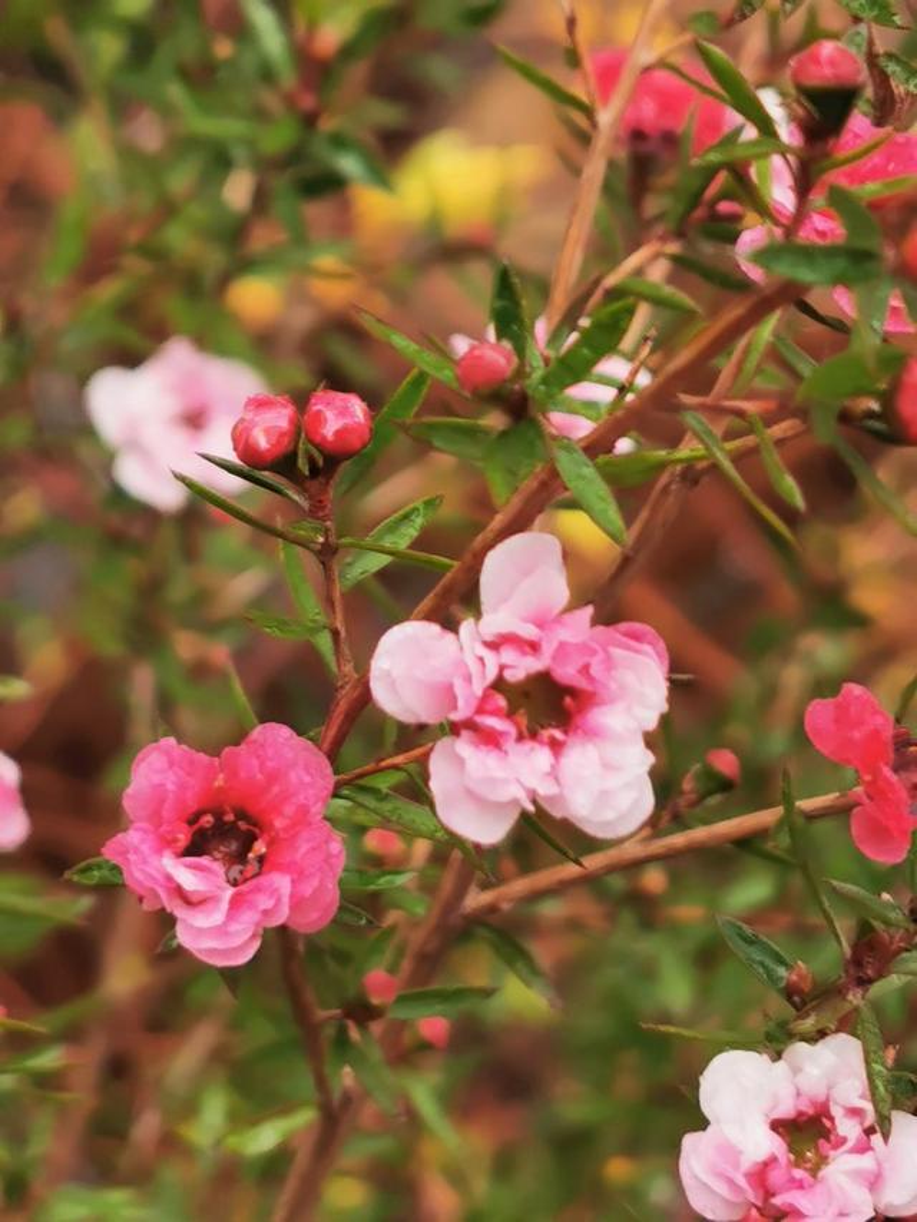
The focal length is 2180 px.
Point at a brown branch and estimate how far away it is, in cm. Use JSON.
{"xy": [644, 854], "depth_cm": 17.0}
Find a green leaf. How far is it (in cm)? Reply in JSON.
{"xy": [805, 861], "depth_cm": 15.3}
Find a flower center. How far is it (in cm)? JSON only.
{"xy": [227, 841], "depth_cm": 15.2}
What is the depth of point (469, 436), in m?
0.15
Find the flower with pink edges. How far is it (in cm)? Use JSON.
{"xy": [530, 701], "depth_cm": 14.7}
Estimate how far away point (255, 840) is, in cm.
15.1
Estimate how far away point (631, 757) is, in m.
0.14
